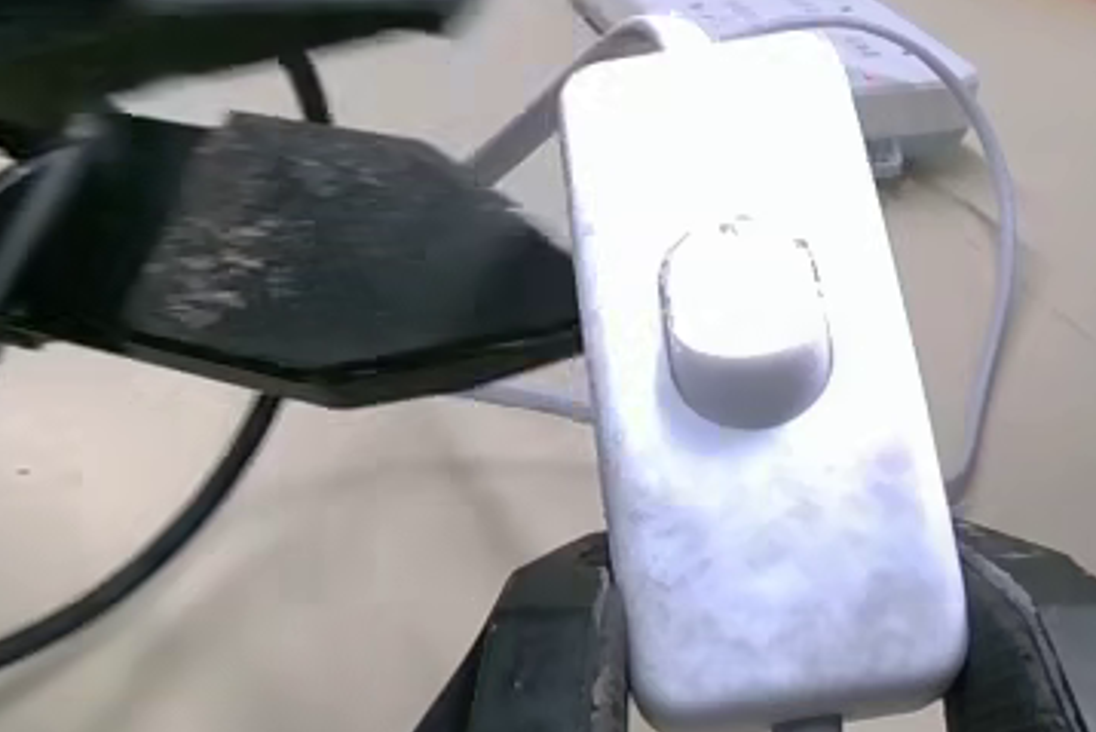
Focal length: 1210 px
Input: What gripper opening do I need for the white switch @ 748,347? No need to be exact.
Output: 0.01 metres.
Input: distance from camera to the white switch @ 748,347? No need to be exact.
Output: 0.09 metres.
